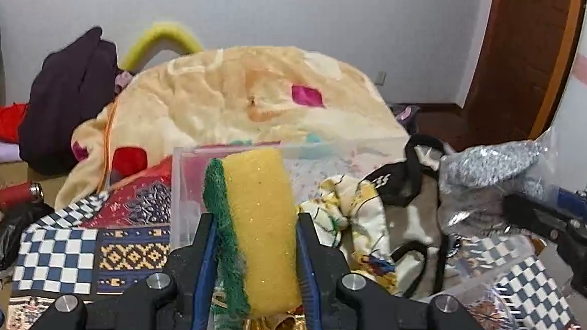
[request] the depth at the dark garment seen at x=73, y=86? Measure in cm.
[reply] The depth of the dark garment seen at x=73, y=86 is 66.6 cm.
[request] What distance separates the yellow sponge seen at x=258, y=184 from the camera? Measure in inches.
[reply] Measured from the camera, the yellow sponge seen at x=258, y=184 is 4.6 in away.
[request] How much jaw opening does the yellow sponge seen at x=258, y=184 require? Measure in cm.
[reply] The width across the yellow sponge seen at x=258, y=184 works out to 2.2 cm.
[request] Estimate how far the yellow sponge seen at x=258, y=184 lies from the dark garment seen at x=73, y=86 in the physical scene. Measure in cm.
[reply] The vector from the dark garment seen at x=73, y=86 to the yellow sponge seen at x=258, y=184 has a length of 73.2 cm.
